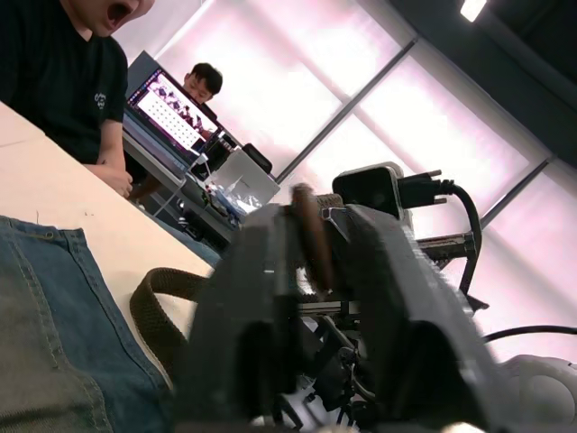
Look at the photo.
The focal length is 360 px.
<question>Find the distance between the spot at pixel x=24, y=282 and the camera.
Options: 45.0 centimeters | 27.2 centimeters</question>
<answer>27.2 centimeters</answer>
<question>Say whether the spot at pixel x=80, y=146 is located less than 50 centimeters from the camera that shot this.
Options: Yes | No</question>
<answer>No</answer>
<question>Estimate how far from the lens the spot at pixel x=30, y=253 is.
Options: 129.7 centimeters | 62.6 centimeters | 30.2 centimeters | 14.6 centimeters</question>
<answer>30.2 centimeters</answer>
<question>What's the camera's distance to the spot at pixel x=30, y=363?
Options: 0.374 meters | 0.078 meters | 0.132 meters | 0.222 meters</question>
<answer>0.222 meters</answer>
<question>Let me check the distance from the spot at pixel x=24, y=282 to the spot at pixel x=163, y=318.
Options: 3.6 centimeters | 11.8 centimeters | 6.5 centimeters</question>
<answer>11.8 centimeters</answer>
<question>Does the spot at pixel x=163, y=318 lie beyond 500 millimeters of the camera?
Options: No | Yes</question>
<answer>No</answer>
